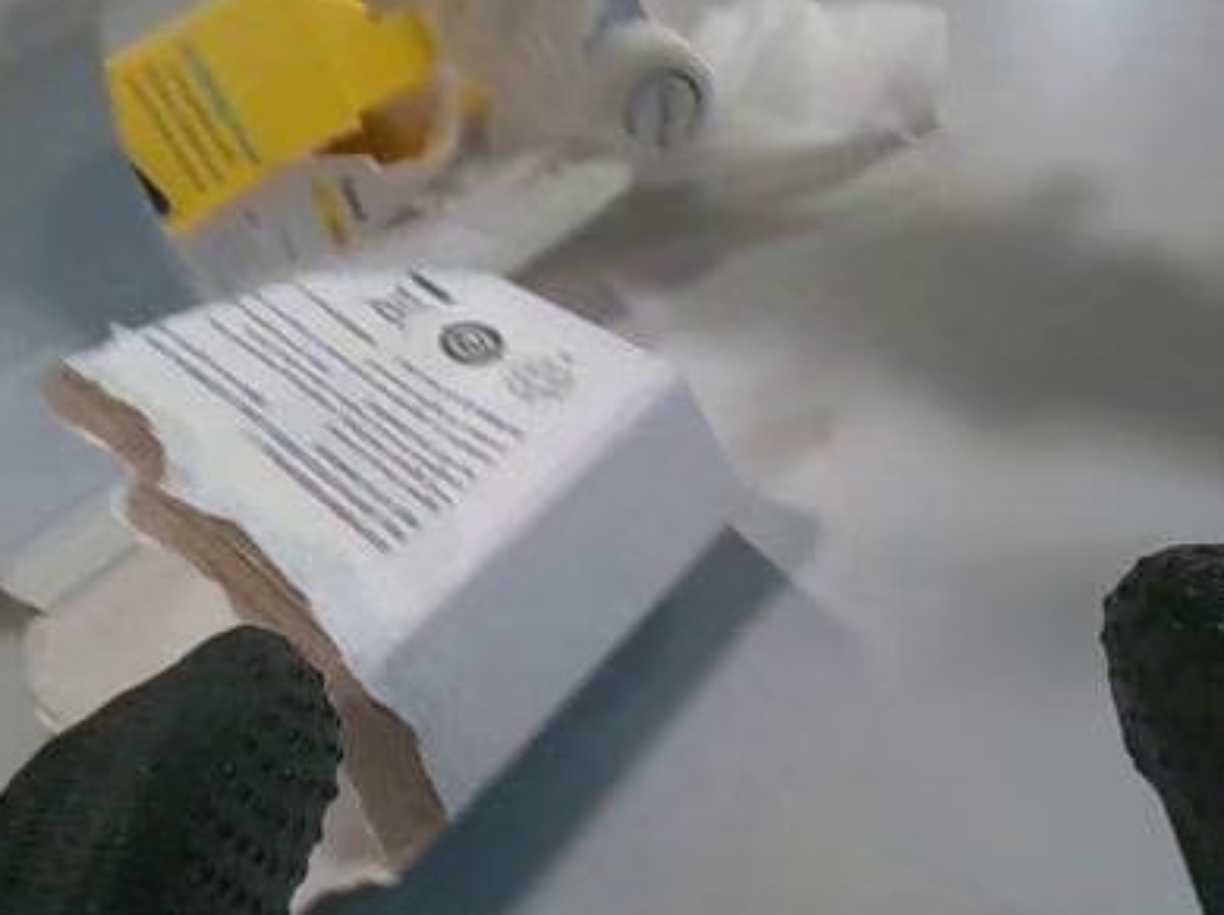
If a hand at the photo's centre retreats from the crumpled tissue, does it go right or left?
left

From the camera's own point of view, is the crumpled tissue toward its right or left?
right

